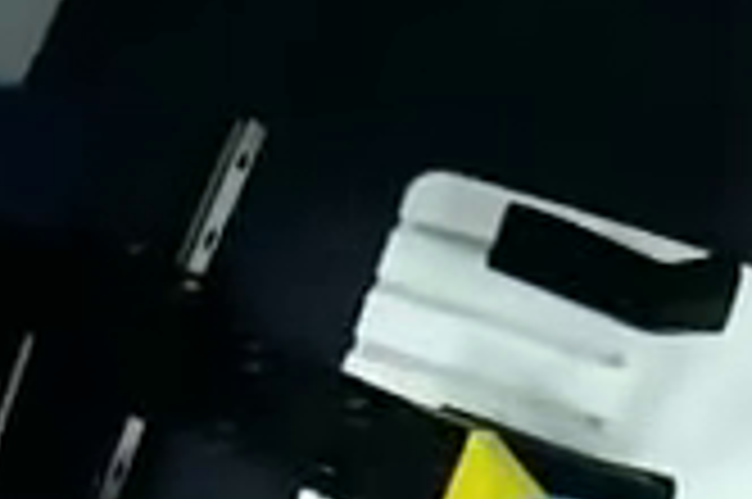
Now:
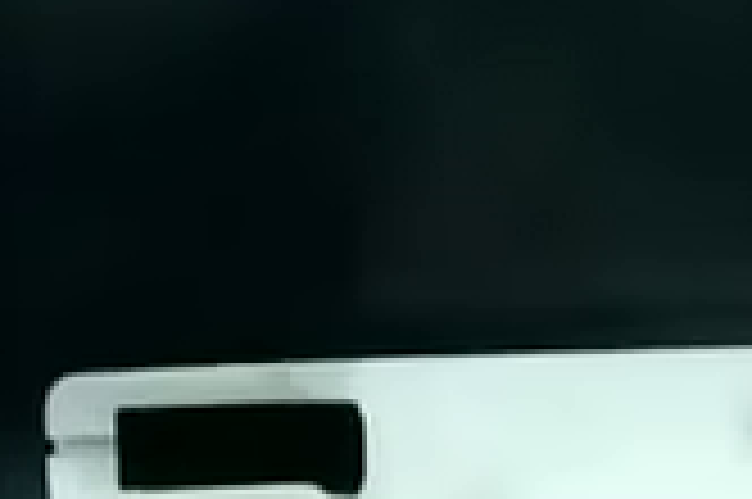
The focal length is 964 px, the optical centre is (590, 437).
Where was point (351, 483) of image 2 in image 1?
[712, 328]
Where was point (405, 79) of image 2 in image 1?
out of view
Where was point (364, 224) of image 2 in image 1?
[737, 155]
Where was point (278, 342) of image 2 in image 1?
[626, 211]
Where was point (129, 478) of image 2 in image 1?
[498, 261]
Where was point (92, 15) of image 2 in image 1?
out of view
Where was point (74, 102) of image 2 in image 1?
out of view
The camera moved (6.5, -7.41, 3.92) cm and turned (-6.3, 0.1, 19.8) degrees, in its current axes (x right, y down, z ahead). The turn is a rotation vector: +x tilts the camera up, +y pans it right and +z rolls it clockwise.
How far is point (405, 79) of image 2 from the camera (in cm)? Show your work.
In image 1: out of view, so can't triangulate
Depth ≈ 23.5 cm
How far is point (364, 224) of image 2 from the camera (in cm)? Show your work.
In image 1: (737, 155)
Lens distortion: too large to triangulate
Depth ≈ 23.7 cm
